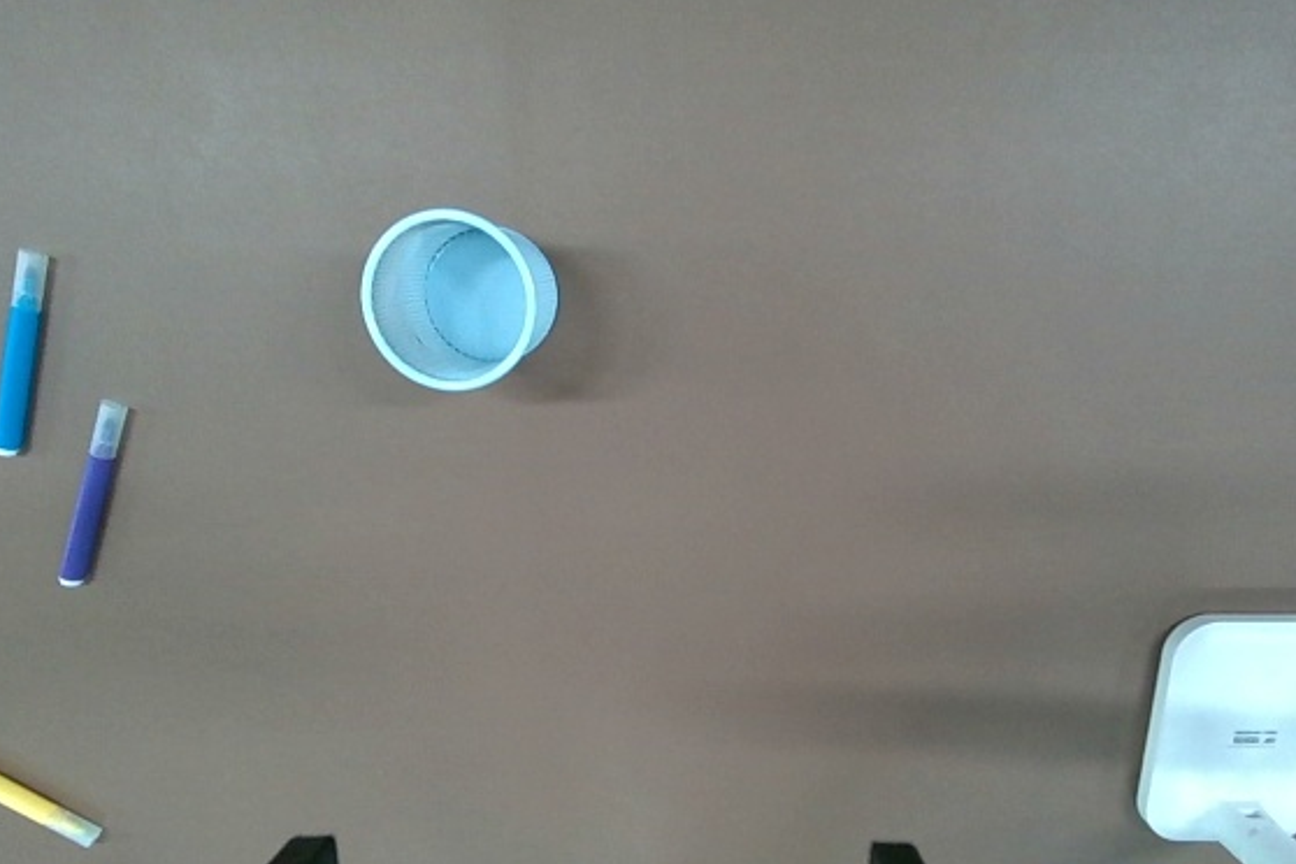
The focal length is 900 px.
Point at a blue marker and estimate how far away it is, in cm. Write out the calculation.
Pixel: (22, 340)
Endpoints: (7, 456), (33, 251)
Size in the image = √((33 - 7)² + (456 - 251)²) = 207 px
Actual size ≈ 13.3 cm
Depth = focal length · actual size / size in the image = 900 · 13.3 / 207 = 57.8 cm
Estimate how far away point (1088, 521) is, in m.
0.59
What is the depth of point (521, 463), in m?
0.58
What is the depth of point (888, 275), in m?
0.55
